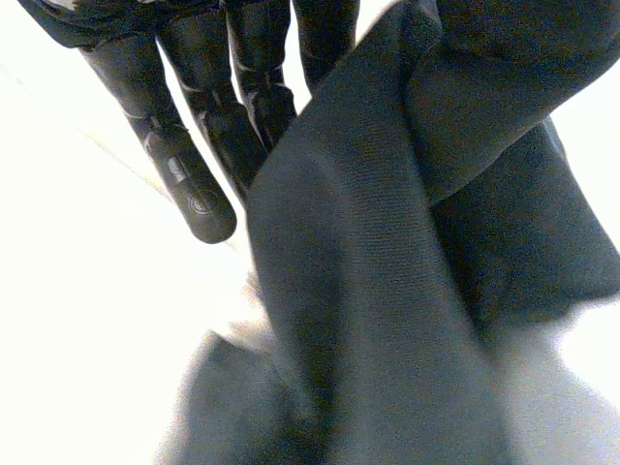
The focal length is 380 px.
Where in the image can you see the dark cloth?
[387,291]

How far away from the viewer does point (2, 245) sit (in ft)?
1.037

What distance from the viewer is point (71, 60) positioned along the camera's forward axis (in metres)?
0.476

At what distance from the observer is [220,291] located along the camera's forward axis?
426mm

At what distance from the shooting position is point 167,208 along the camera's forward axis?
486 millimetres

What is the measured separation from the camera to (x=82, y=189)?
420 millimetres
